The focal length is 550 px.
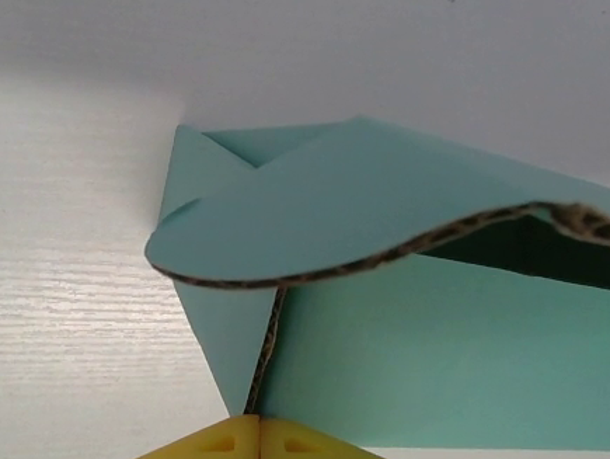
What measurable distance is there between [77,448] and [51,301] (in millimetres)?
60

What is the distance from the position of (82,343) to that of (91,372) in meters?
0.012

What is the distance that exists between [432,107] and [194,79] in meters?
0.087

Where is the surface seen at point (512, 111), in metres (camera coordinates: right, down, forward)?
(0.078, -0.045, 0.216)

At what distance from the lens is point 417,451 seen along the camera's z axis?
0.845 ft

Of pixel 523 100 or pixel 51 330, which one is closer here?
pixel 51 330

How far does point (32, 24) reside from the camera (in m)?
0.141

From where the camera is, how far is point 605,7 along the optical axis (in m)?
0.218

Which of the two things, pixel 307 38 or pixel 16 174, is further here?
pixel 307 38

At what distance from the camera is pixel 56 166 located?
0.508 feet

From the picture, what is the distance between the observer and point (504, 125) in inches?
8.51

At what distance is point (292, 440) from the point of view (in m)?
0.081

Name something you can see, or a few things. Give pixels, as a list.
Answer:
- box (460, 341)

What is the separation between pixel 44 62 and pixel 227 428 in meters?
0.115

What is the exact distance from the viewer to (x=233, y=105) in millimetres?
171

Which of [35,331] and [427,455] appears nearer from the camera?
[35,331]

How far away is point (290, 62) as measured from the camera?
6.84 inches

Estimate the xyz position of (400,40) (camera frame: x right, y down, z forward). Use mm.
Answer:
(31, -63, 187)
